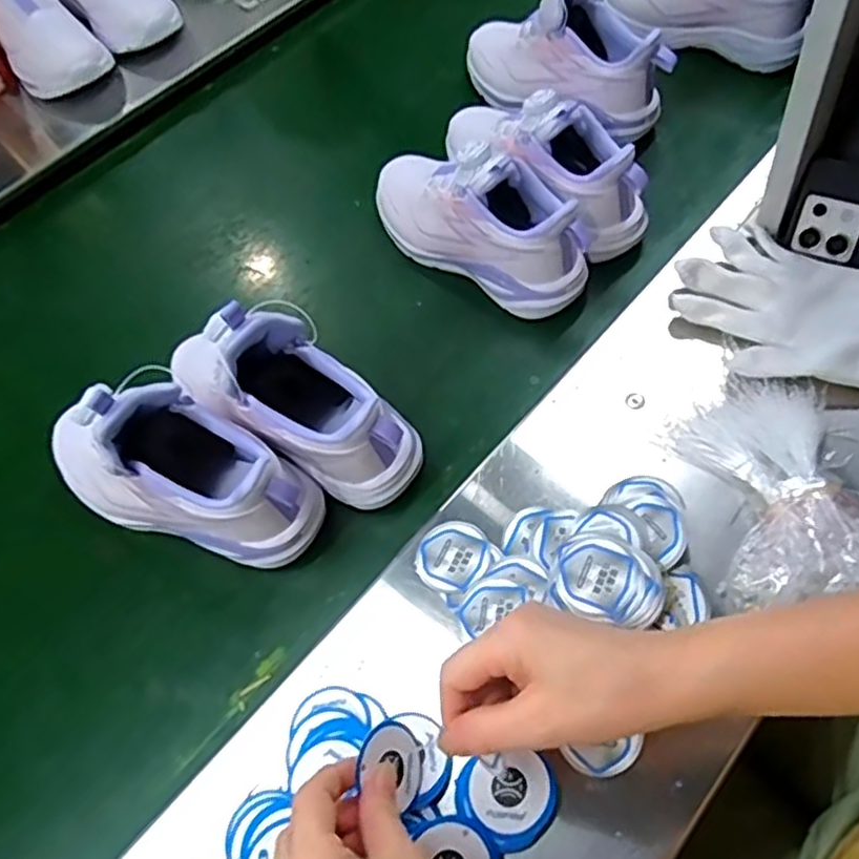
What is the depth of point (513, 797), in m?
0.397
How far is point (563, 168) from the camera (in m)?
0.575
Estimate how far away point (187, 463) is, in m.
0.444
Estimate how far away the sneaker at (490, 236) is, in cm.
59.9
